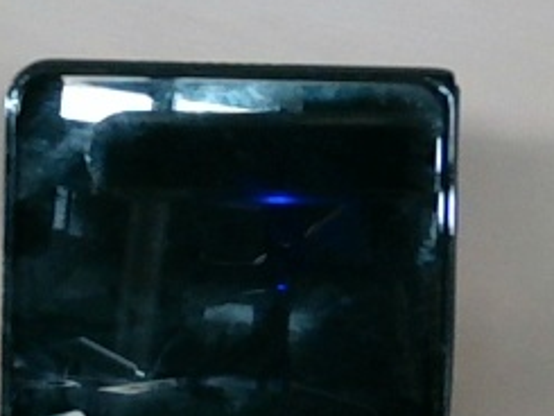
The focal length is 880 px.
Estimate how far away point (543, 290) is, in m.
0.218
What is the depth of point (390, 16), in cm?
20.9
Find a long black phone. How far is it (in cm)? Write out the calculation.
Pixel: (231, 234)
Endpoints: (4, 377), (449, 386)
Apparent span = √((449 − 4)² + (386 − 377)²) = 445 px
Actual span ≈ 6.8 cm
Depth = focal length × actual span ÷ apparent span = 880 × 6.8 ÷ 445 = 13.4 cm
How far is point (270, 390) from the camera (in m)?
0.132
